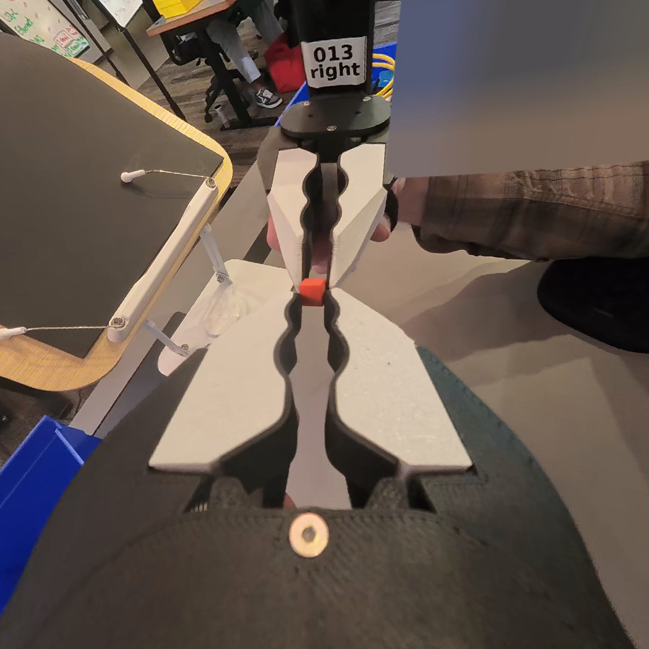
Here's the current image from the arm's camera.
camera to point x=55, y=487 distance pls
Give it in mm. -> 395 millimeters.
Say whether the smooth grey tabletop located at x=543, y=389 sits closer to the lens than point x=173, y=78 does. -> Yep.
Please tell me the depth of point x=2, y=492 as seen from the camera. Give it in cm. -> 35.2 centimeters.
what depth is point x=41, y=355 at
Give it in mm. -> 267 millimeters.
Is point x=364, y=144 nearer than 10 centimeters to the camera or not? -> Nope.
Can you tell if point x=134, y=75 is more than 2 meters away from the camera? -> Yep.
